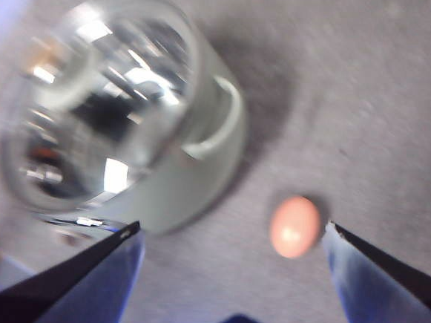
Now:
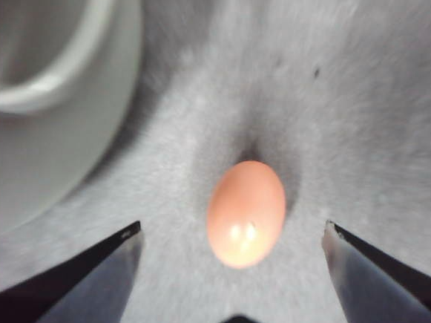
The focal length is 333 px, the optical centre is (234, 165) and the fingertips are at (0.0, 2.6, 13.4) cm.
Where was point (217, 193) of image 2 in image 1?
[277, 215]
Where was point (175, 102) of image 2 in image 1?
[260, 169]
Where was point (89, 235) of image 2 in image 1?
[204, 243]
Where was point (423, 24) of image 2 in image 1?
[408, 127]
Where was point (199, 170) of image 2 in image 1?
[270, 206]
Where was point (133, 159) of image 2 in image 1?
[234, 200]
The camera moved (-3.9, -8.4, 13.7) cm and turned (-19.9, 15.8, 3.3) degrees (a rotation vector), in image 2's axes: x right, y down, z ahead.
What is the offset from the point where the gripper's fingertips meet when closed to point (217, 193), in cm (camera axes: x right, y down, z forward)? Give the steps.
In image 1: (277, 215)
Lens distortion: small
With the camera's turn undone = (277, 215) rotated by (19.9, -15.8, -3.3) degrees = (183, 97)
Parallax in y = 97 - 193 = -96 px
Pixels from centre = 97 - 165 = -68 px
Depth = (focal length * move down - pixels from centre * move ahead) / parallax = (333 * (-8.4) - (-68) * 13.7) / (-96) = (-2797.2 - (-931.6)) / (-96) = -1865.6 / (-96) = 19.4 cm
Right of the camera = (x - centre x) * depth / focal length = (217 - 234) * 19.4 / 333 = -1.0 cm
Down from the camera = (y - centre y) * depth / focal length = (193 - 165) * 19.4 / 333 = 1.6 cm
From the fingertips = (right, down, depth) - fingertips = (-1.0, 1.6, 19.4) - (0.0, 2.6, 13.4) = (-1.0, -1.0, 6.0) cm
Between the fingers? no
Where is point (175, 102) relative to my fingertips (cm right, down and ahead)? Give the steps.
In image 1: (260, 169)
Lens distortion: small
With the camera's turn undone = (260, 169) rotated by (19.9, -15.8, -3.3) degrees = (162, 48)
Parallax in y = 48 - 102 = -54 px
Pixels from centre = 48 - 165 = -117 px
Depth = (focal length * move down - pixels from centre * move ahead) / parallax = (333 * (-8.4) - (-117) * 13.7) / (-54) = (-2797.2 - (-1602.9)) / (-54) = -1194.3 / (-54) = 22.1 cm
Right of the camera = (x - centre x) * depth / focal length = (175 - 234) * 22.1 / 333 = -3.9 cm
Down from the camera = (y - centre y) * depth / focal length = (102 - 165) * 22.1 / 333 = -4.2 cm
From the fingertips = (right, down, depth) - fingertips = (-3.9, -4.2, 22.1) - (0.0, 2.6, 13.4) = (-3.9, -6.8, 8.7) cm
Between the fingers? no
